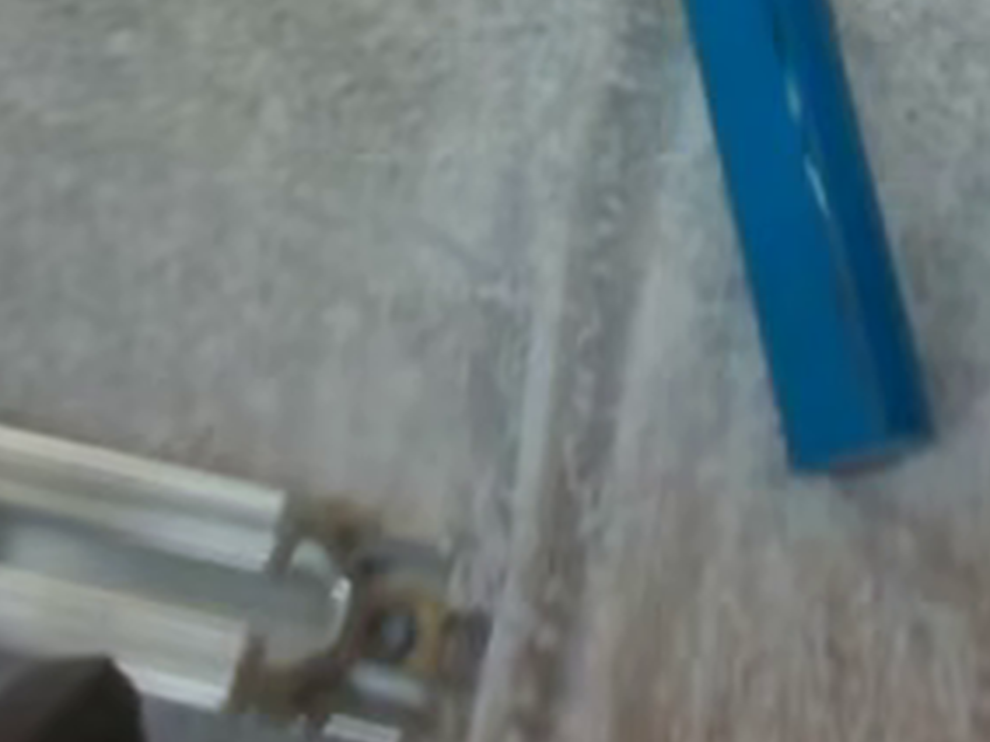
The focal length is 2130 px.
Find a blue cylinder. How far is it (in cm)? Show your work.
Pixel: (757, 12)
Edge pixels: (736, 219), (873, 188)
Apparent size = sqrt((873 - 736)**2 + (219 - 188)**2) = 140 px
True size ~ 1.7 cm
Distance = focal length * true size / apparent size = 2130 * 1.7 / 140 = 25.9 cm
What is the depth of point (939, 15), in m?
0.273
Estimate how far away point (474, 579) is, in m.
0.259
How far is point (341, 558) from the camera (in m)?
0.250
